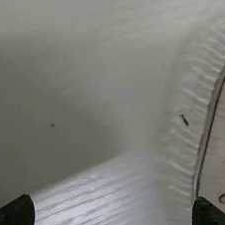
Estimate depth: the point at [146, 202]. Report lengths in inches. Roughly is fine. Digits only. 7
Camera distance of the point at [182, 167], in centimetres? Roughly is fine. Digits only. 19
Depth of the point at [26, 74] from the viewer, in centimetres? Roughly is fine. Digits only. 15
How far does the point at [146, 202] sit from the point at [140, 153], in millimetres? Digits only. 24
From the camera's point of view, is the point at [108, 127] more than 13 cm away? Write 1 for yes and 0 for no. 1
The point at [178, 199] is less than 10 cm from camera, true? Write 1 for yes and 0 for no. 0
